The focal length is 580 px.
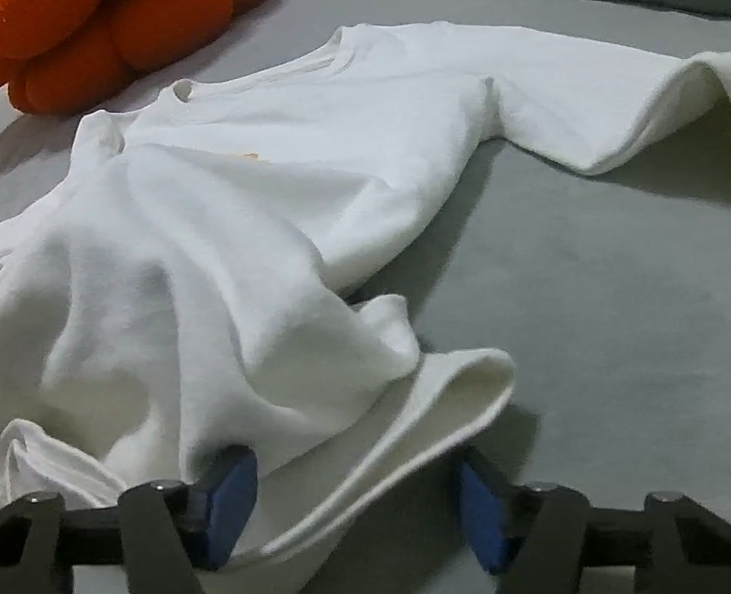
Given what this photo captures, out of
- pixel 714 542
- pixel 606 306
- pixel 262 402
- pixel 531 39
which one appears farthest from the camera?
pixel 531 39

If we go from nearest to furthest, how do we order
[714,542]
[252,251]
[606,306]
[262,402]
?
[714,542], [262,402], [252,251], [606,306]

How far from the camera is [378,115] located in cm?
28.4

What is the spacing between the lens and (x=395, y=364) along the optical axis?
140 mm

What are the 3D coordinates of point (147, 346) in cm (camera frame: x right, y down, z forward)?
(-5.7, 1.3, 14.3)

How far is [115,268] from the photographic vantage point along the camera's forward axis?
0.145 meters

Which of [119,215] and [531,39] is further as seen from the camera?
[531,39]

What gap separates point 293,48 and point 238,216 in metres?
0.334

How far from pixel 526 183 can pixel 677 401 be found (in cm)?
11.7

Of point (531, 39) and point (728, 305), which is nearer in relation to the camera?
point (728, 305)

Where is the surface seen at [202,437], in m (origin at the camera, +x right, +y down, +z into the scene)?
(-0.036, 0.031, 0.121)

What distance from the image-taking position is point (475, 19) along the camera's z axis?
36.5 centimetres

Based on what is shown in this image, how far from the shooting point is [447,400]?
137mm

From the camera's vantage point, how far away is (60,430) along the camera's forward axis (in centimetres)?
15.2

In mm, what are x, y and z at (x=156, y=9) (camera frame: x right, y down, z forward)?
(-204, -286, 494)

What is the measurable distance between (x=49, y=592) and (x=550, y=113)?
10.05 inches

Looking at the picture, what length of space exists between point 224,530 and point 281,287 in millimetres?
60

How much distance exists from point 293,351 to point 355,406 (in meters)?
0.020

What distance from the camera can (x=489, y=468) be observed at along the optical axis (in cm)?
11.6

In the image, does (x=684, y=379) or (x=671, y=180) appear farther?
(x=671, y=180)

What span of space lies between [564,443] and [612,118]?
159mm

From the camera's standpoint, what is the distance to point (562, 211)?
0.213 meters

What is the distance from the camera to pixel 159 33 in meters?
0.504
